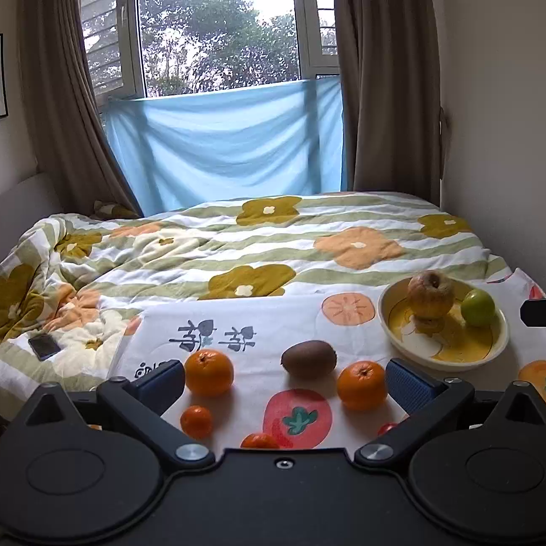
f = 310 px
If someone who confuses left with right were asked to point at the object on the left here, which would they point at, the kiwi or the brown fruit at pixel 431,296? the brown fruit
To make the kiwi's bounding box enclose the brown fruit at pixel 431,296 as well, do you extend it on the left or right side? right
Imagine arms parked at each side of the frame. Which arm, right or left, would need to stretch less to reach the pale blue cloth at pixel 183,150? left
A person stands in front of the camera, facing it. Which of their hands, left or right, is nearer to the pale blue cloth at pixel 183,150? right
